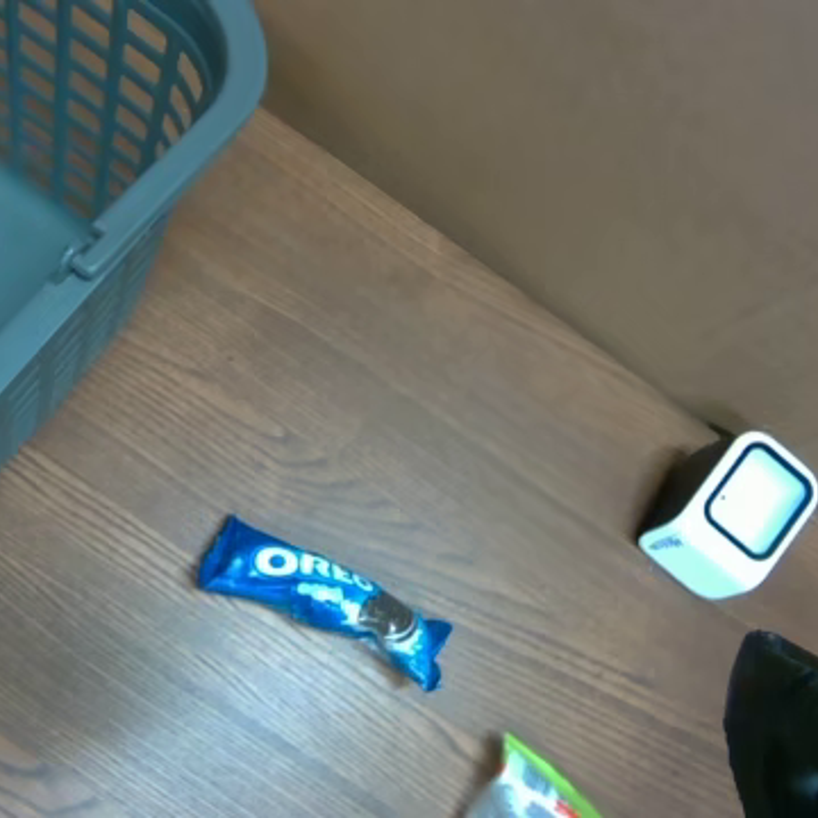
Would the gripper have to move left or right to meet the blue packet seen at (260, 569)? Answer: That's left.
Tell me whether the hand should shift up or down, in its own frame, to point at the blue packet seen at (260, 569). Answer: Shift down.
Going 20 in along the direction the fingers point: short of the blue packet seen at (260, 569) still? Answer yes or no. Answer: no
